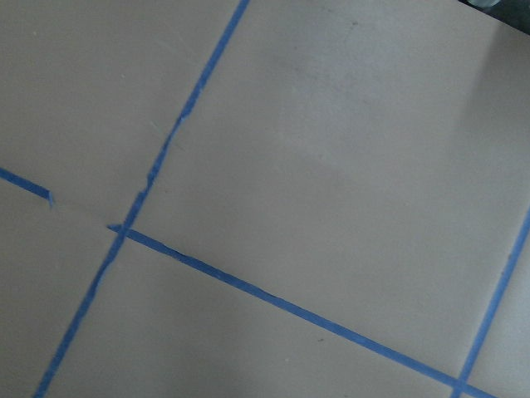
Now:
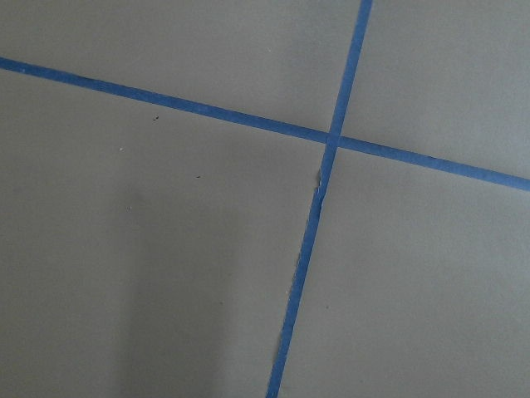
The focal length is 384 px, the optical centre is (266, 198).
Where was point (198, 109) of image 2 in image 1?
[358, 340]
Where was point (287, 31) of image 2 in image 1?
[441, 290]
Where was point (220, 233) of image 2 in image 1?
out of view
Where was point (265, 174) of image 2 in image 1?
out of view
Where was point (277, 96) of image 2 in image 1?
[424, 342]
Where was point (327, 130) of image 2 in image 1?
[456, 377]
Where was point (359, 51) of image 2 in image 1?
[494, 318]
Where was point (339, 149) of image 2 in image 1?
[463, 393]
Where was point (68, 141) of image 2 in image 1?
[246, 346]
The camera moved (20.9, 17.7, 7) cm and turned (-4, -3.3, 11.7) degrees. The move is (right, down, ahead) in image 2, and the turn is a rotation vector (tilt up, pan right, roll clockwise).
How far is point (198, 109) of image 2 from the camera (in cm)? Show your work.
Same point in image 1: (358, 340)
Lens distortion: small
Without the rotation = (358, 340) rotated by (4, 3.3, -11.7) degrees = (404, 289)
Disparity in x = 404 - 198 = 206 px
Pixels from centre = 404 - 266 = 138 px
Depth = (focal length × move right - pixels from centre × move ahead) / disparity = (384 × 20.9 - 138 × 7) / 206 = (8025.6 - 966) / 206 = 7059.6 / 206 = 34.3 cm
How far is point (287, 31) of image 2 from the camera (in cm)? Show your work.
Same point in image 1: (441, 290)
Lens distortion: small
Without the rotation = (441, 290) rotated by (4, 3.3, -11.7) degrees = (479, 224)
Disparity in y = 224 - 31 = 193 px
Pixels from centre = 224 - 198 = 26 px
Depth = (focal length × move down - pixels from centre × move ahead) / disparity = (384 × 17.7 - 26 × 7) / 193 = (6796.8 - 182) / 193 = 6614.8 / 193 = 34.3 cm
